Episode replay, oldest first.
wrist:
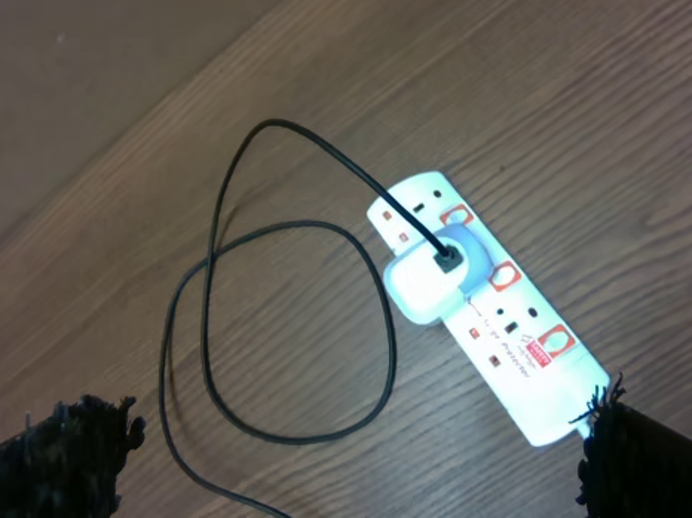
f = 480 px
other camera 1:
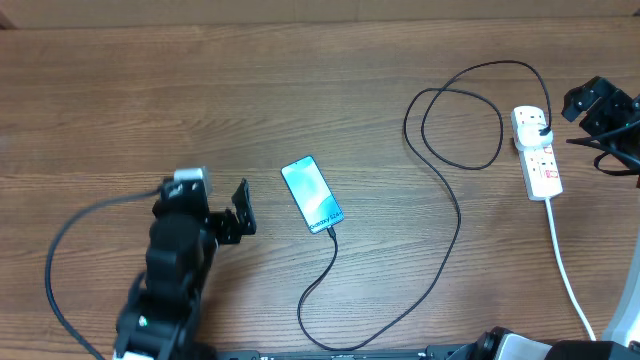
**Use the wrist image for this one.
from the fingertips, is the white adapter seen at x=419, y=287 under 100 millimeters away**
No

